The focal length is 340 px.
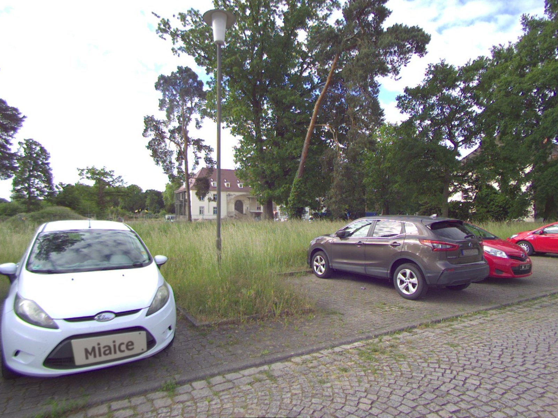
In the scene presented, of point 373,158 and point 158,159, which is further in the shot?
point 373,158

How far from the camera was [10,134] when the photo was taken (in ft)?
128

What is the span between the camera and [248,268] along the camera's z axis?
6798mm

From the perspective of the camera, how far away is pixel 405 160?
37597 millimetres

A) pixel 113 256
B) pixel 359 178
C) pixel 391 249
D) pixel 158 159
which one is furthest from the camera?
pixel 359 178

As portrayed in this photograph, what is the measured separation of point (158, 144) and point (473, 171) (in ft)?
127

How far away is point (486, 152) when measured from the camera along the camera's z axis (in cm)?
3392

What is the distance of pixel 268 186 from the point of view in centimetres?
3540

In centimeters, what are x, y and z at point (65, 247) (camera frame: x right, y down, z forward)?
(-355, 62, 559)

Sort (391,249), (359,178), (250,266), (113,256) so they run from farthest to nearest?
(359,178)
(391,249)
(250,266)
(113,256)

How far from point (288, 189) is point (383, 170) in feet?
111

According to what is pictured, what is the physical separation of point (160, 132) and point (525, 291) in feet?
154

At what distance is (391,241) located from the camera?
690 cm

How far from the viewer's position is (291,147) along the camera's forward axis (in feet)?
116

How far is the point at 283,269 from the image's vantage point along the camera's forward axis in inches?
359

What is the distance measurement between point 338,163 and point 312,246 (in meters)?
20.4

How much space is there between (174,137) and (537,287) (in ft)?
156

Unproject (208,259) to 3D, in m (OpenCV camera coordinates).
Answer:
(-1.30, 0.89, 6.27)

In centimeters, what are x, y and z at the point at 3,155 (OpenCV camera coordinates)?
(-3041, -564, 3695)

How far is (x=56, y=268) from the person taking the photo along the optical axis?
490 centimetres

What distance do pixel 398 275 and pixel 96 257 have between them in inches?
217

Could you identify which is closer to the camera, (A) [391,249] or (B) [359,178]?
(A) [391,249]

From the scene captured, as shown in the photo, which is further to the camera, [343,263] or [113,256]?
[343,263]
